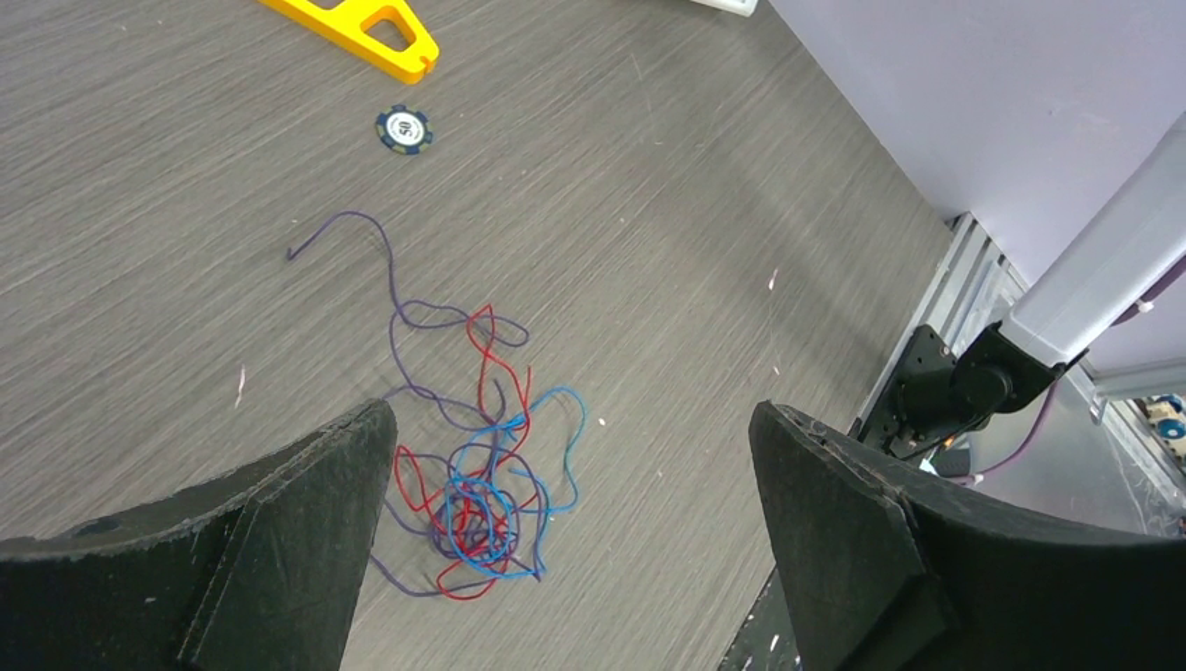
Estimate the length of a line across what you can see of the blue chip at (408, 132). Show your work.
Real span ≈ 4.0 cm
Endpoints: (378, 120), (431, 141)
Span in the image = √((431 − 378)² + (141 − 120)²) = 57 px
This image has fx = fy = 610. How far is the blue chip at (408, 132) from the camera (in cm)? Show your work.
Distance from the camera = focal length × real span / span in the image = 610 × 4.0 / 57 = 42.8 cm
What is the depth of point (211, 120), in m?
0.388
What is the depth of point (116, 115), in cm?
36.4
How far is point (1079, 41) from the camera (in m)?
0.587
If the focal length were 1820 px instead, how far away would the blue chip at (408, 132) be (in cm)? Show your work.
Distance from the camera = focal length × real span / span in the image = 1820 × 4.0 / 57 = 127.7 cm
